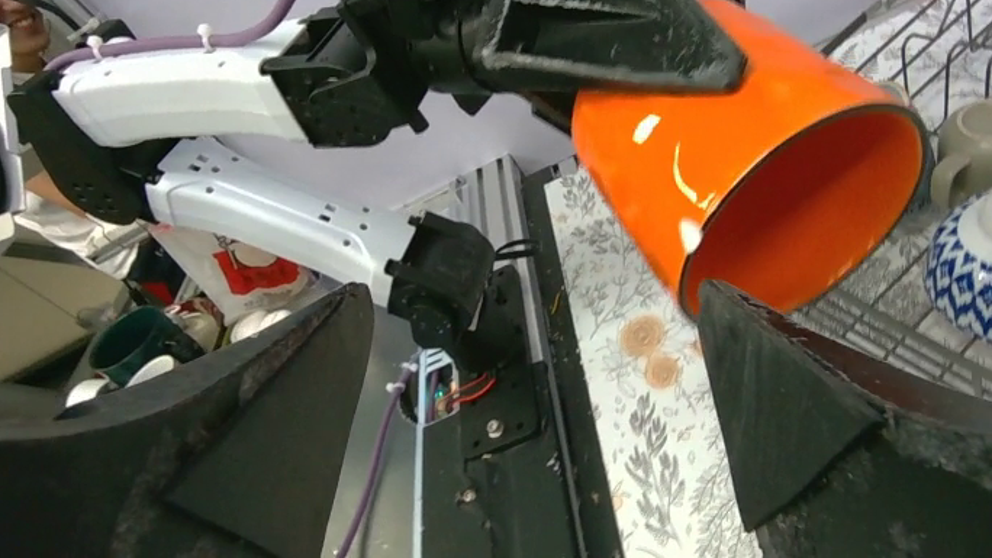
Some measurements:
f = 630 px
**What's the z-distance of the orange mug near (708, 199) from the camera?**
Looking through the camera, the orange mug is about 16.4 cm away.

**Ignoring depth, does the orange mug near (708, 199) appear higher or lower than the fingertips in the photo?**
In the photo, the orange mug near (708, 199) appears higher than the fingertips.

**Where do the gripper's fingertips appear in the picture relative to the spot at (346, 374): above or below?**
In the picture, the gripper's fingertips are above the spot at (346, 374).

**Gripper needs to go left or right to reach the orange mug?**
Measured against the claw, the orange mug lies right.

